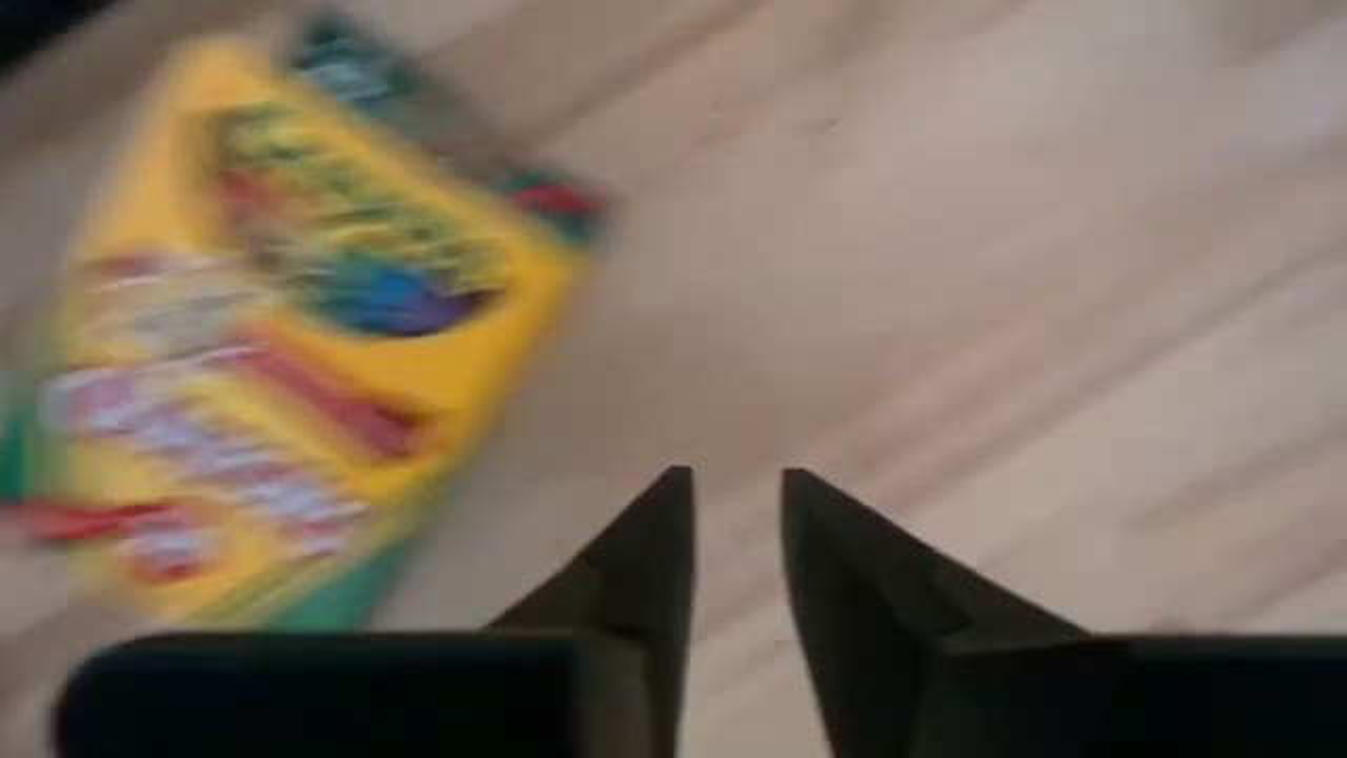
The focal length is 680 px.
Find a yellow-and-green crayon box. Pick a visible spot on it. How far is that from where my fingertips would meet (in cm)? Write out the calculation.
Where the fingertips would meet: pixel (742, 504), depth ~ 11.0 cm
Yellow-and-green crayon box: pixel (274, 335), depth ~ 14.5 cm
Forward = object depth - fingertip depth = 14.5 - 11.0 = 3.5 cm
Right of the fingertips ~ -9.6 cm
Down from the fingertips ~ -3.0 cm
Distance = sqrt(forward**2 + right**2 + down**2) = sqrt(3.5**2 + (-9.6)**2 + (-3.0)**2) = 10.6 cm
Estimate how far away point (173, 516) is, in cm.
14.7
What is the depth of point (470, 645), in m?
0.036
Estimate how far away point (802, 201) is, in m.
0.149
